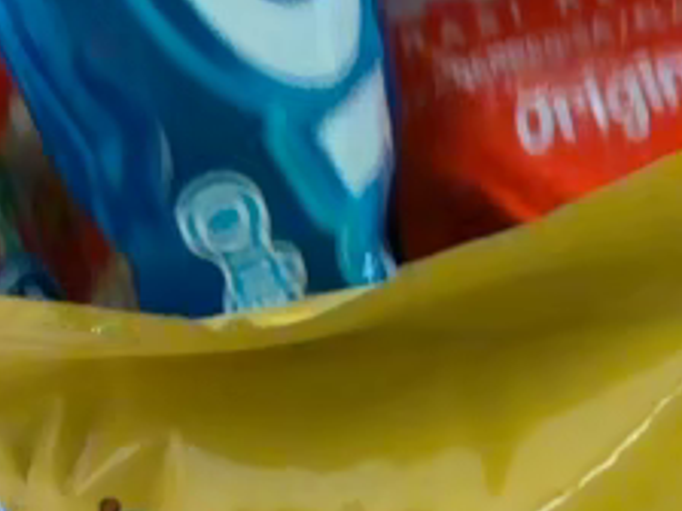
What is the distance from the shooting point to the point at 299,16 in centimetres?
10.0

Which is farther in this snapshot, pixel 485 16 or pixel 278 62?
pixel 485 16

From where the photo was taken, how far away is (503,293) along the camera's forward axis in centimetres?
8.0

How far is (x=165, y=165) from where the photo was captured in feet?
0.330

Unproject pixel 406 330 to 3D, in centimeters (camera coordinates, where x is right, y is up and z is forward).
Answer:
(0.6, -0.6, 8.2)

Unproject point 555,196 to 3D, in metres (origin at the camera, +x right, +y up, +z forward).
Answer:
(0.029, 0.008, 0.133)

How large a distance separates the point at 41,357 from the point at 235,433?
0.058 feet

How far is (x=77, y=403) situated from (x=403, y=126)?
0.068 meters

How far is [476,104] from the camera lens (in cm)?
13.3

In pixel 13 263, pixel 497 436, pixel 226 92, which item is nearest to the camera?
pixel 497 436

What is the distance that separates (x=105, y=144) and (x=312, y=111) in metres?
0.021

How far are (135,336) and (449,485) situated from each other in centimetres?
2.8

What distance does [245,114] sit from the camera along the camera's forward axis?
3.90 inches

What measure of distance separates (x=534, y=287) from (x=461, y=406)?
0.011 meters

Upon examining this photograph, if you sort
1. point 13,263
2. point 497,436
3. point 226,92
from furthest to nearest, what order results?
point 13,263 → point 226,92 → point 497,436

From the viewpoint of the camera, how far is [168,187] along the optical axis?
0.332 feet

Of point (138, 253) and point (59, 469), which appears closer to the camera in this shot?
point (59, 469)

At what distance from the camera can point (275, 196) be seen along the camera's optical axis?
0.331 feet

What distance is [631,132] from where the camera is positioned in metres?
0.131

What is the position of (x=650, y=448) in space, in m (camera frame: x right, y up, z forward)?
(0.023, -0.015, 0.072)

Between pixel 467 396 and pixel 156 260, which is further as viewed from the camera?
pixel 156 260

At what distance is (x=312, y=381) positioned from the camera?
8.2cm
